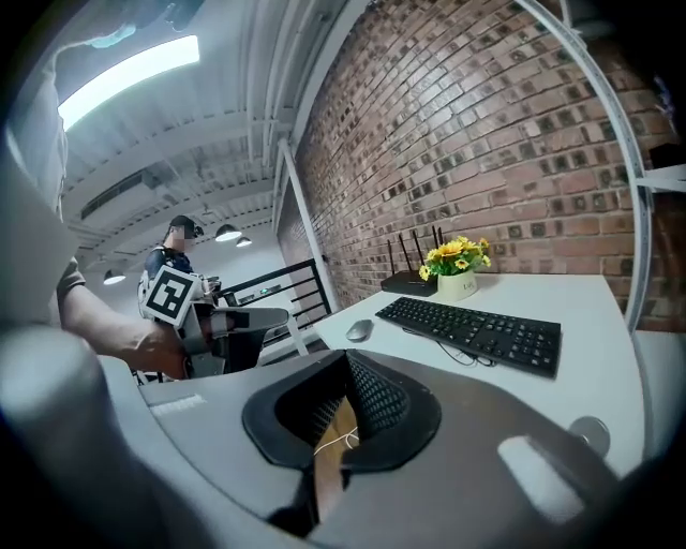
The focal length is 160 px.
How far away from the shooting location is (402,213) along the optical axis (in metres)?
0.80

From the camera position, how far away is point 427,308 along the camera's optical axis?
404 millimetres

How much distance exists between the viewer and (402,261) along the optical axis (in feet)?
2.99

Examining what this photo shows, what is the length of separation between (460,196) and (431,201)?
135 millimetres

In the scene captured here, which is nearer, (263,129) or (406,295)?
(406,295)

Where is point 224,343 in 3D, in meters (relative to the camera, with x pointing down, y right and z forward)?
(0.099, -0.162, 0.176)

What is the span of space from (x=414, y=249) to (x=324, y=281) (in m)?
1.24

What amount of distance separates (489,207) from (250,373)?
0.71 m

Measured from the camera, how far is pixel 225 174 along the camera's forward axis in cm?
230.3

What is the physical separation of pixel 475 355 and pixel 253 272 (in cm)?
522.5

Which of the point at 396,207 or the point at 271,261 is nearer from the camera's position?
the point at 396,207

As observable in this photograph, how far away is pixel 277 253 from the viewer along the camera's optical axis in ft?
15.73

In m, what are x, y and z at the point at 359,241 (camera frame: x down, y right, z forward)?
(-0.216, 0.105, 1.250)

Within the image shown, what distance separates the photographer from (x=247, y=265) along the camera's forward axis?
14.501 feet

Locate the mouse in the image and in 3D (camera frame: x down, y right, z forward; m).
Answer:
(360, 329), at (0.166, 0.040, 0.429)

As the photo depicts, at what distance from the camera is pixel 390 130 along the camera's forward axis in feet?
2.13

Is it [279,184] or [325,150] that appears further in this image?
[279,184]

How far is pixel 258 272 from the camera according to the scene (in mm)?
4557
